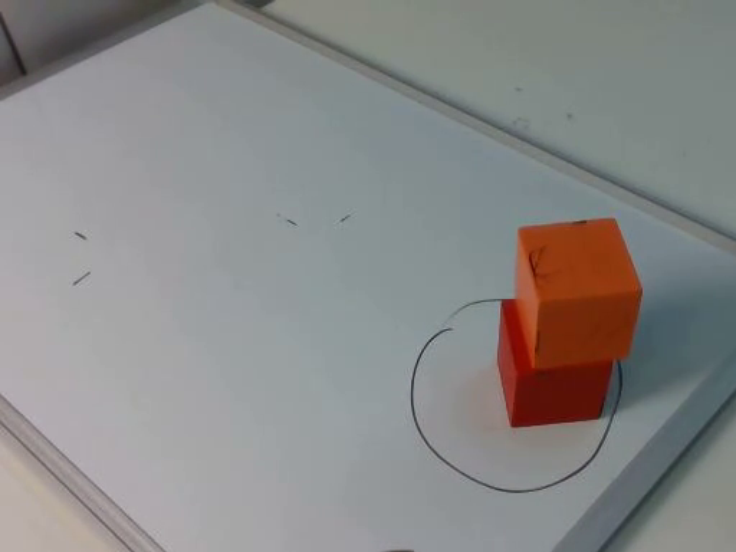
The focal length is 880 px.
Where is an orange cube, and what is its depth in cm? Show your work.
Location: (577, 281)
Edge pixels: (570, 221), (586, 361)
Size in pixels = sqrt((586 - 570)**2 + (361 - 221)**2) = 141 px
True size ~ 7.0 cm
Depth = focal length * true size / size in pixels = 880 * 7.0 / 141 = 43.7 cm
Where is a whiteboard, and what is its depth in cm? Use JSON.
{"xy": [247, 223], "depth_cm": 59.4}
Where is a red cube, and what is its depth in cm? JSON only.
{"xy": [561, 394], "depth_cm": 46.6}
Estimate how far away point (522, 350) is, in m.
0.453
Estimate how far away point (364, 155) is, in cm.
64.3
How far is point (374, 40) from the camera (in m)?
0.762
